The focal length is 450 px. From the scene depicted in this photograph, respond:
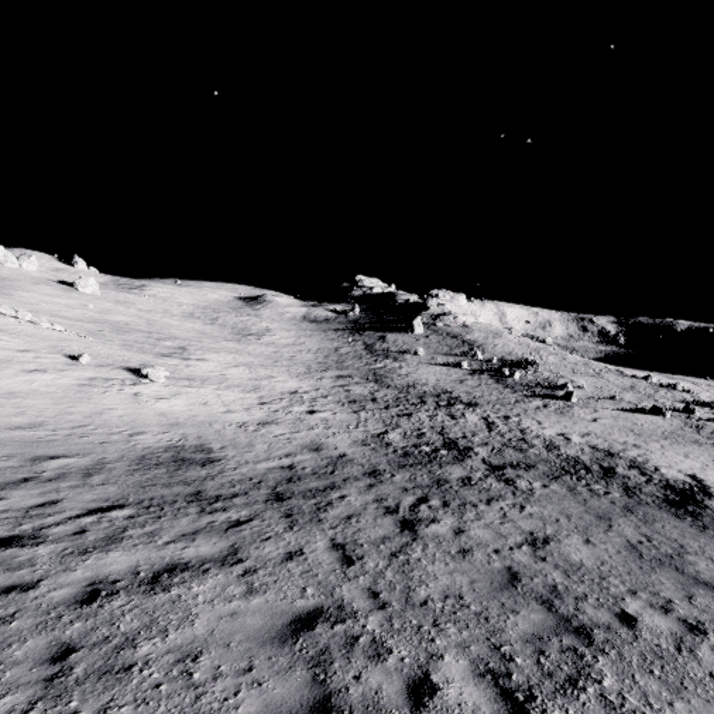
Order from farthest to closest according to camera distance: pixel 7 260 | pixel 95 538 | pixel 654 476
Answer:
pixel 7 260
pixel 654 476
pixel 95 538

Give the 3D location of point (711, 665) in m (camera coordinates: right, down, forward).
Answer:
(4.90, 4.27, 5.70)

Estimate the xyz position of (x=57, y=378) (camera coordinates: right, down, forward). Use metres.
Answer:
(-14.14, 1.16, 22.45)

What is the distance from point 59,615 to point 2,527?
3.89m

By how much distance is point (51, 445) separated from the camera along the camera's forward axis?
14922mm

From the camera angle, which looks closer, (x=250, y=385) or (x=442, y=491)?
(x=442, y=491)

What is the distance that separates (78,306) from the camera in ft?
171

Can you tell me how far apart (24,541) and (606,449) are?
25307 millimetres

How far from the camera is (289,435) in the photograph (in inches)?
832

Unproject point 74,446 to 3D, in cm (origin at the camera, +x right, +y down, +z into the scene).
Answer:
(-909, 298, 1514)

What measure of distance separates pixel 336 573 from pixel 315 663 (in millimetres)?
2559

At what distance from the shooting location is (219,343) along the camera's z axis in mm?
54876

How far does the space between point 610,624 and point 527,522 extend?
493 centimetres

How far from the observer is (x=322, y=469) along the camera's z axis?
16.0 metres

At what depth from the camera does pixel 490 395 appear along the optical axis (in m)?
40.4

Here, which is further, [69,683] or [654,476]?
[654,476]

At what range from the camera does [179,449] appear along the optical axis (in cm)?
1673

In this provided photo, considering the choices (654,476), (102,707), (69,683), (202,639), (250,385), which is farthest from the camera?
(250,385)

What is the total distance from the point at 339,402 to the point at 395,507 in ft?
63.0

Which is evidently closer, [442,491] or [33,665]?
[33,665]

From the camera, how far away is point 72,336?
101ft

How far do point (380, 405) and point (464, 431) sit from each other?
7475 millimetres

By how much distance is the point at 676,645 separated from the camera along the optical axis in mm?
6121
